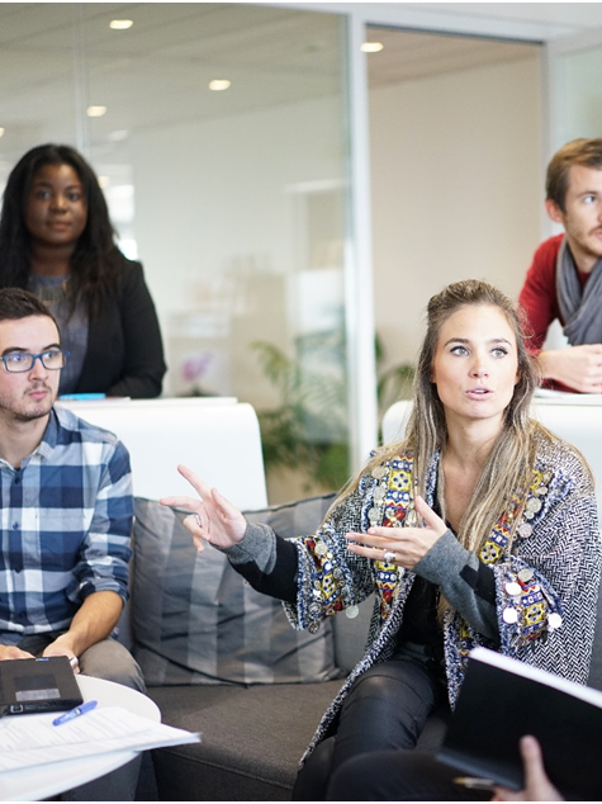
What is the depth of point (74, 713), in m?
1.747
